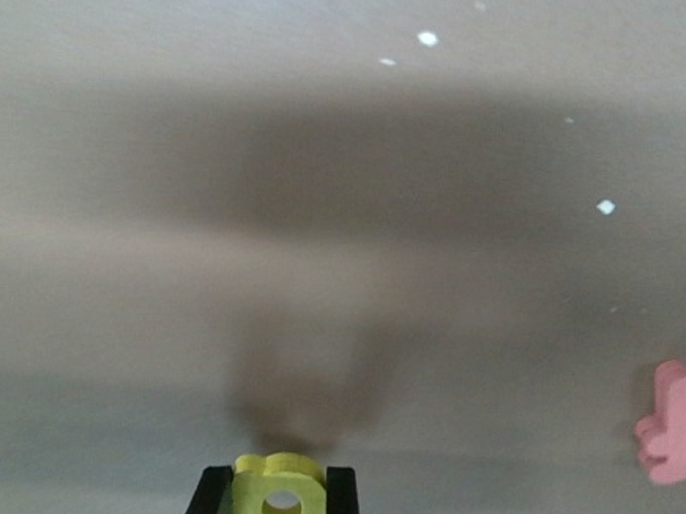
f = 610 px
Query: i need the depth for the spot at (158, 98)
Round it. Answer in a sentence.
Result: The range from the camera to the spot at (158, 98) is 5 inches.
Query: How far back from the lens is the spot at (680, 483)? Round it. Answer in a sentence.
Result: In camera coordinates, the spot at (680, 483) has a depth of 7 inches.
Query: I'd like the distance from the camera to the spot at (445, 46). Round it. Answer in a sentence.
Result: In camera coordinates, the spot at (445, 46) has a depth of 5 inches.
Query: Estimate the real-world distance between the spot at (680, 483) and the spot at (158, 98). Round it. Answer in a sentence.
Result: The spot at (158, 98) lies at a distance from the spot at (680, 483) of about 7 inches.
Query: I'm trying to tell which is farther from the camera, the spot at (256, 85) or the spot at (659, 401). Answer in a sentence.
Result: Between the spot at (256, 85) and the spot at (659, 401), the one lying at greater depth is the spot at (659, 401).
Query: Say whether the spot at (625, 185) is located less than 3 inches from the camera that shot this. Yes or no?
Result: no
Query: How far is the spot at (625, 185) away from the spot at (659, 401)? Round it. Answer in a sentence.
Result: The spot at (625, 185) and the spot at (659, 401) sit about 2 inches from each other.
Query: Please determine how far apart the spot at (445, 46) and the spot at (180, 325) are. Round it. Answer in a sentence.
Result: Between the spot at (445, 46) and the spot at (180, 325), the distance is 4 inches.
